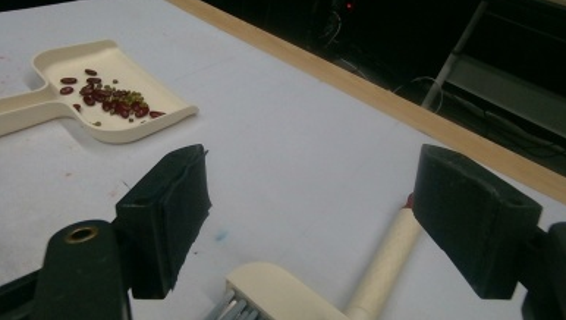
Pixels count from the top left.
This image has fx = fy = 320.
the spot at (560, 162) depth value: 1.52 m
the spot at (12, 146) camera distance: 0.27 m
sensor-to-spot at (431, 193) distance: 0.09 m
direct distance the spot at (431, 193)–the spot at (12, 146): 0.33 m
